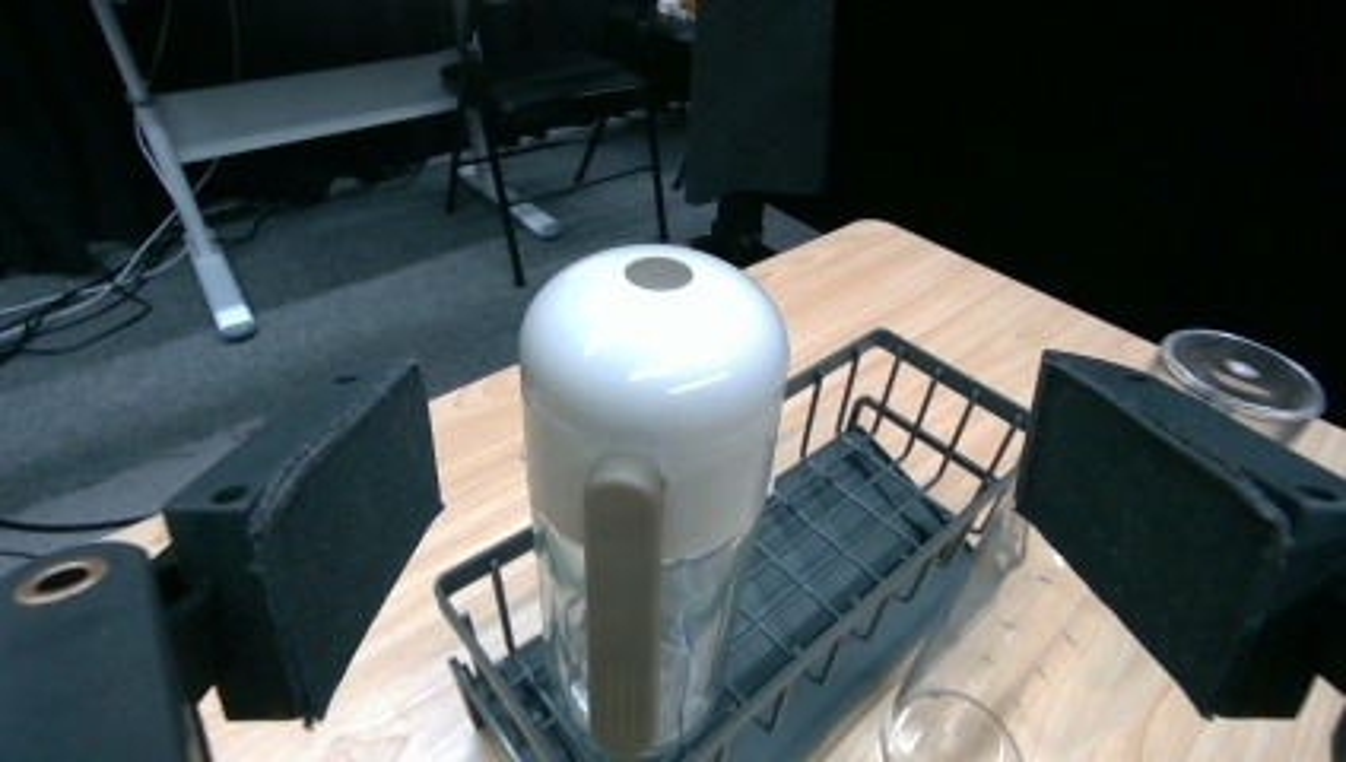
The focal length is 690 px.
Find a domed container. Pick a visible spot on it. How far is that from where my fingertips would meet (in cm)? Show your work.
Where the fingertips would meet: at (734, 393), depth ≈ 11.2 cm
Domed container: at (652, 334), depth ≈ 13.0 cm
Ahead = object depth − fingertip depth = 13.0 − 11.2 = 1.8 cm
Right of the fingertips ≈ -1.4 cm
Down from the fingertips ≈ -1.1 cm
Distance = √(ahead² + right² + down²) = √(1.8² + (-1.4)² + (-1.1)²) = 2.5 cm
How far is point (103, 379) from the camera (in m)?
1.37
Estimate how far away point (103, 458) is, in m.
1.21
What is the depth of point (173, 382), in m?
1.37
